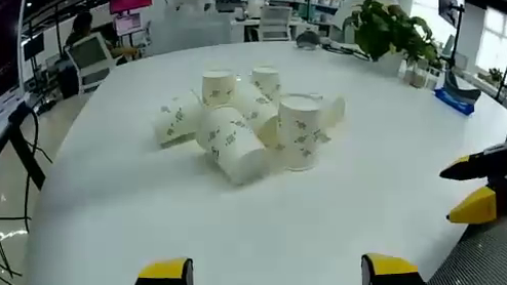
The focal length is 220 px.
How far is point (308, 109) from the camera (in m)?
0.246
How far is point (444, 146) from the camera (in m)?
0.362
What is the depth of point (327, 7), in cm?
445.5
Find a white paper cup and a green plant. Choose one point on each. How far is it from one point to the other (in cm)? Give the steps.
White paper cup: at (298, 123), depth ~ 25.1 cm
Green plant: at (385, 30), depth ~ 59.1 cm
Difference in the image plane ~ 54.6 cm
Depth difference = 59.1 - 25.1 = 34.0 cm
Straight-line distance = sqrt(difference in the image plane**2 + depth difference**2) = sqrt(54.6**2 + 34.0**2) = 64.3 cm
